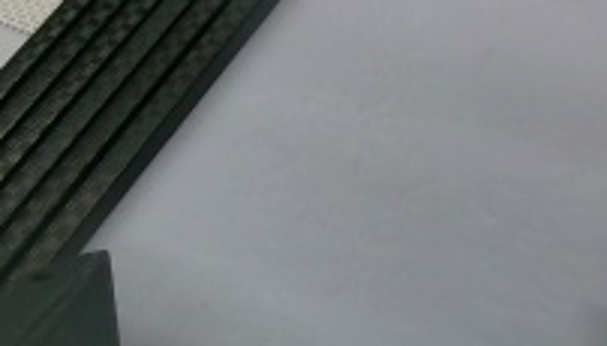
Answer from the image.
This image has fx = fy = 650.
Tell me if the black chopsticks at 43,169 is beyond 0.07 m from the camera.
Yes
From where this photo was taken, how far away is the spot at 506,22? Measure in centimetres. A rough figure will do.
14 cm
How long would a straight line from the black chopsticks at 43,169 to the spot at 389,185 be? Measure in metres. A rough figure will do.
0.06 m
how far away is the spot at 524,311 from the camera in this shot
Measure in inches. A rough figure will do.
4 in
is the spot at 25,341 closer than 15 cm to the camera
Yes
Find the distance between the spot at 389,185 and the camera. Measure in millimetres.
117 mm
